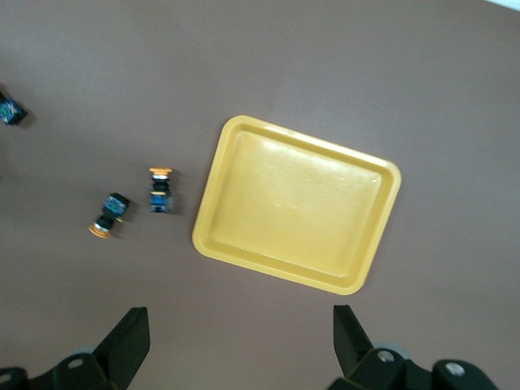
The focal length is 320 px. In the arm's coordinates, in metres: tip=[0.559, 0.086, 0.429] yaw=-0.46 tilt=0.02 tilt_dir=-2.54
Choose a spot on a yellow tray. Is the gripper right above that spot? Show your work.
Yellow tray: pixel (296, 205)
Spot straight below the gripper: (256, 197)
Error right in the picture ≈ 0.076 m
Error up in the picture ≈ -0.016 m
Picture right, in the arm's axes = (cos(yaw), sin(yaw)) = (cos(-0.46), sin(-0.46)) = (0.896, -0.444)
Picture up, in the arm's axes = (-sin(yaw), cos(yaw)) = (0.444, 0.896)
Move = error right · picture right + error up · picture up = 0.076 · (0.896, -0.444) + (-0.016) · (0.444, 0.896) = (0.061, -0.048) m
New position = tip + move = (0.559, 0.086) + (0.061, -0.048) = (0.620, 0.038) m
Distance to move = √(0.061² + (-0.048)²) = 0.078 m
Lined up (within 0.02 m)? 0.078 ≥ 0.02, so no
